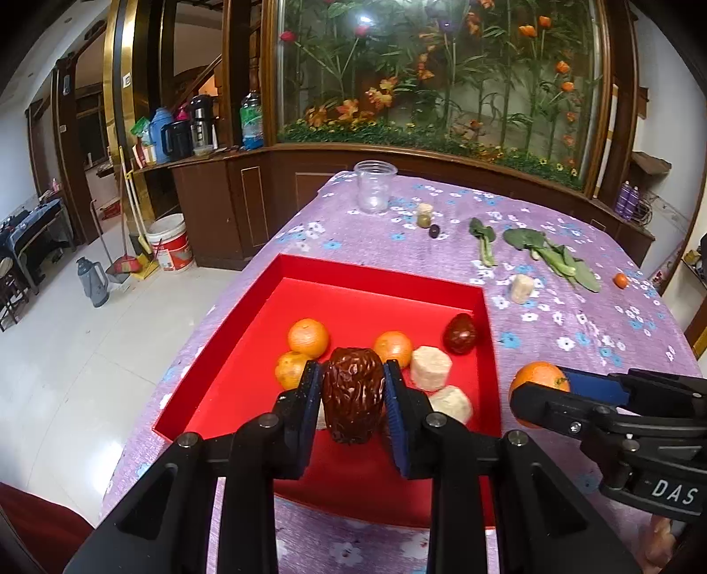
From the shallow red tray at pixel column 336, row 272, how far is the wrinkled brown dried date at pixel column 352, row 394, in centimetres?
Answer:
21.0 cm.
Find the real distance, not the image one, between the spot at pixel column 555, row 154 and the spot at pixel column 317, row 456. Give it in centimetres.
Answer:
168.0 cm.
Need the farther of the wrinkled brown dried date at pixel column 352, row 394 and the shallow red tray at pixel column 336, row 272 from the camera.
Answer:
The shallow red tray.
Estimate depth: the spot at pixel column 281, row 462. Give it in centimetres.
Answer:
6.6 cm.
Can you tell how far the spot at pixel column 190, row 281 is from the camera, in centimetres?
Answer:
151.4 cm.
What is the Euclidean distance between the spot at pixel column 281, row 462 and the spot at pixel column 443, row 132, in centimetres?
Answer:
144.8 cm.
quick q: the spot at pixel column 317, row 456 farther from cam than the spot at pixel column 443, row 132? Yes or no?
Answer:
No.
